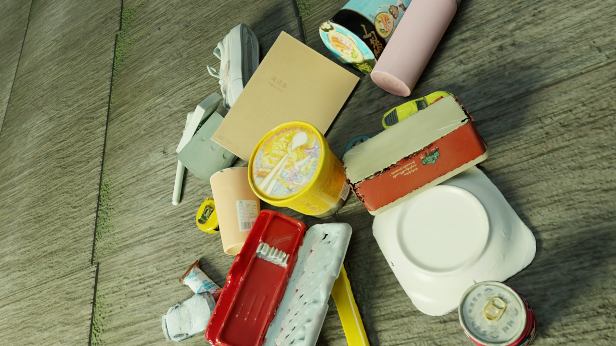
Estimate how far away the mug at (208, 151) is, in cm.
77.6
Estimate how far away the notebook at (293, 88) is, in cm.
70.2
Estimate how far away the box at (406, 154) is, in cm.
56.2
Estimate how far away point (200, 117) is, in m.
0.78
